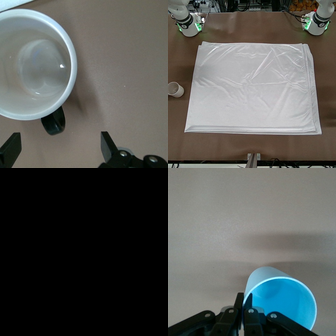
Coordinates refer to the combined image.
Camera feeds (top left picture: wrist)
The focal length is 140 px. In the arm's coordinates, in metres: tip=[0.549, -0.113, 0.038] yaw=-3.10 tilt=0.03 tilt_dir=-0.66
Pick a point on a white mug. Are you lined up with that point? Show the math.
White mug: at (22, 63)
Where the gripper would land: (63, 120)
Error right in the picture ≈ -0.059 m
Error up in the picture ≈ 0.089 m
Picture right, in the arm's axes = (cos(yaw), sin(yaw)) = (cos(-3.10), sin(-3.10)) = (-0.999, -0.042)
Picture up, in the arm's axes = (-sin(yaw), cos(yaw)) = (0.042, -0.999)
Move = error right × picture right + error up × picture up = -0.059 × (-0.999, -0.042) + 0.089 × (0.042, -0.999) = (0.063, -0.086) m
New position = tip + move = (0.549, -0.113) + (0.063, -0.086) = (0.612, -0.199) m
Length of the move = √(0.063² + (-0.086)²) = 0.107 m
Lined up (within 0.02 m)? 0.107 ≥ 0.02, so no
